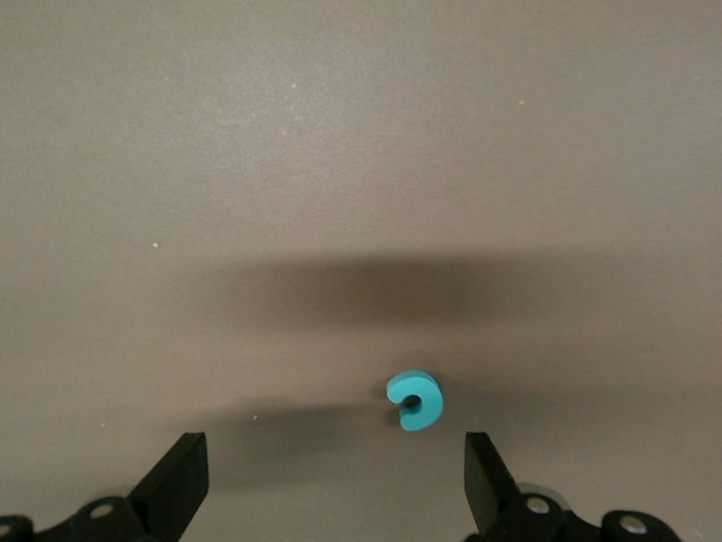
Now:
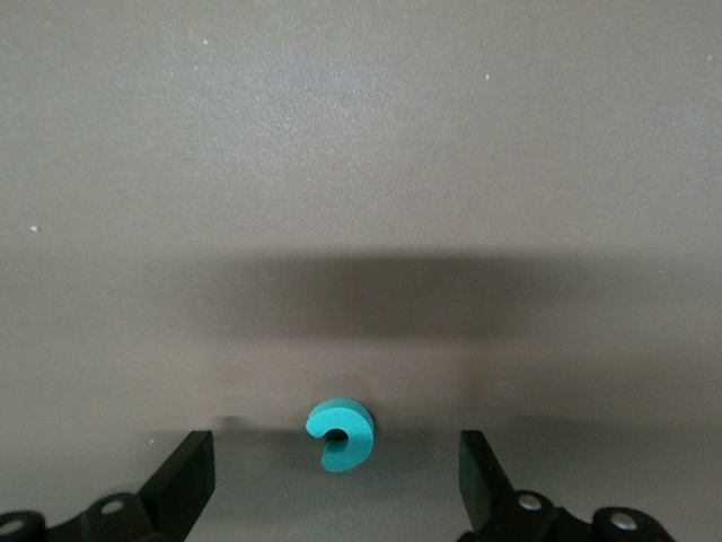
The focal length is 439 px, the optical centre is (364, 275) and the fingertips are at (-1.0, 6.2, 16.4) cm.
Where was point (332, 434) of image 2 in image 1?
[409, 399]
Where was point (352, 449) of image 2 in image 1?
[425, 411]
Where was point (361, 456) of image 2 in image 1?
[433, 416]
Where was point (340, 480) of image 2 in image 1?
[414, 439]
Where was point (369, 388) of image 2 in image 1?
[434, 361]
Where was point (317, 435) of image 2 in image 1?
[397, 401]
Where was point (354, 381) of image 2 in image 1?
[422, 354]
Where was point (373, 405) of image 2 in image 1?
[439, 374]
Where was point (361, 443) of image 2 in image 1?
[433, 405]
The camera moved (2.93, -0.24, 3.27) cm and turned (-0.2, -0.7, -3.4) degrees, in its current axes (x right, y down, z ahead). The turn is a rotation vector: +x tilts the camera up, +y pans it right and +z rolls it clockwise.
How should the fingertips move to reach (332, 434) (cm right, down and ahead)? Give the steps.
Match in image 1: (409, 399)
Lens distortion: small
With the camera's turn undone = (409, 399) rotated by (0.2, 0.7, 3.4) degrees = (407, 400)
Shift in x = 407 - 332 = 75 px
Pixels from centre = 407 - 364 = 43 px
Depth = (focal length * move right - pixels from centre * move ahead) / shift = (439 * 2.93 - 43 * 3.27) / 75 = (1286.27 - 140.61) / 75 = 1145.66 / 75 = 15.3 cm
Right of the camera = (x - centre x) * depth / focal length = (332 - 364) * 15.3 / 439 = -1.1 cm
Down from the camera = (y - centre y) * depth / focal length = (434 - 275) * 15.3 / 439 = 5.5 cm
Offset = (right, down, depth) - fingertips = (-1.1, 5.5, 15.3) - (-1.0, 6.2, 16.4) = (-0.1, -0.7, -1.1) cm
Would the fingertips close on that exact spot? yes
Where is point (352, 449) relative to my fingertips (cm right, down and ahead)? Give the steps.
Match in image 1: (425, 411)
Lens distortion: small
With the camera's turn undone = (425, 411) rotated by (0.2, 0.7, 3.4) degrees = (422, 413)
Shift in x = 422 - 352 = 70 px
Pixels from centre = 422 - 364 = 58 px
Depth = (focal length * move right - pixels from centre * move ahead) / shift = (439 * 2.93 - 58 * 3.27) / 70 = (1286.27 - 189.66) / 70 = 1096.61 / 70 = 15.7 cm
Right of the camera = (x - centre x) * depth / focal length = (352 - 364) * 15.7 / 439 = -0.4 cm
Down from the camera = (y - centre y) * depth / focal length = (449 - 275) * 15.7 / 439 = 6.2 cm
Offset = (right, down, depth) - fingertips = (-0.4, 6.2, 15.7) - (-1.0, 6.2, 16.4) = (0.6, 0.0, -0.7) cm
Would the fingertips close on that exact spot? yes
